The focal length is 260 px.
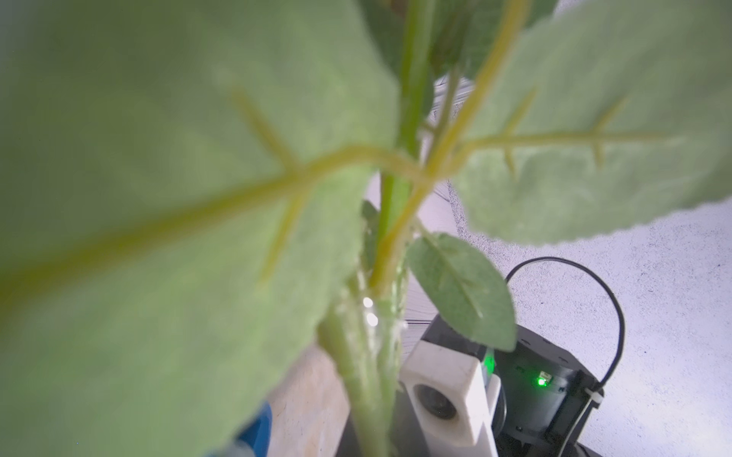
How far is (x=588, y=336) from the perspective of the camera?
51.8 centimetres

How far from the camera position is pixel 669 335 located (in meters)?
0.491

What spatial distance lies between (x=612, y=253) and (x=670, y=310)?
144mm

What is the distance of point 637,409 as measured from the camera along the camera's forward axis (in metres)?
0.503

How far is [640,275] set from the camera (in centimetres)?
49.0

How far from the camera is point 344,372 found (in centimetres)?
7.5

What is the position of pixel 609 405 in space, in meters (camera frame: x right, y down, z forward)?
(0.484, 0.322, 0.515)

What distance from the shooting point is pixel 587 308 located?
0.519 m

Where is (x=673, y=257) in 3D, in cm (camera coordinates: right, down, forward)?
(56.7, 3.7, 47.7)

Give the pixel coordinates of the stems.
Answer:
[368, 316]

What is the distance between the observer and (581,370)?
0.167 m

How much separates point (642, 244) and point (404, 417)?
0.657 m

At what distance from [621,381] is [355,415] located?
0.705 m

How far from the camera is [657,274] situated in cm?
48.3
